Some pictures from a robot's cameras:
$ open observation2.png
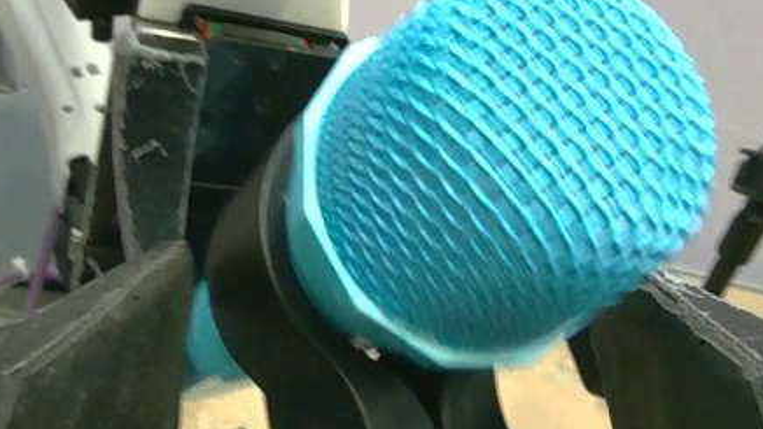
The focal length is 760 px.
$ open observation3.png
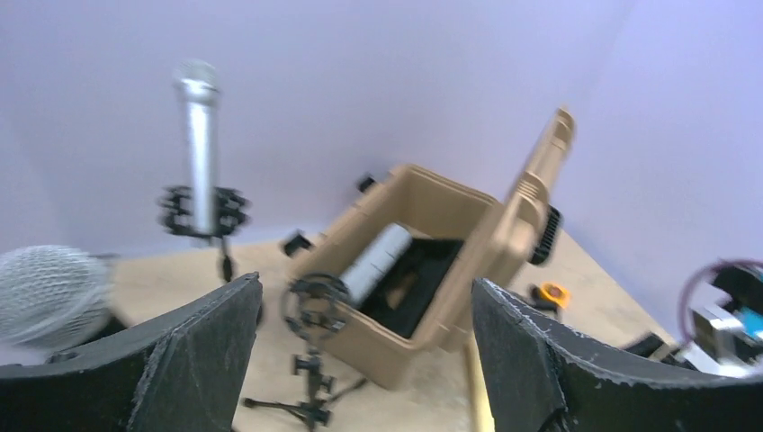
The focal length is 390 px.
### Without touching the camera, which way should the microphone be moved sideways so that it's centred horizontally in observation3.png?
right

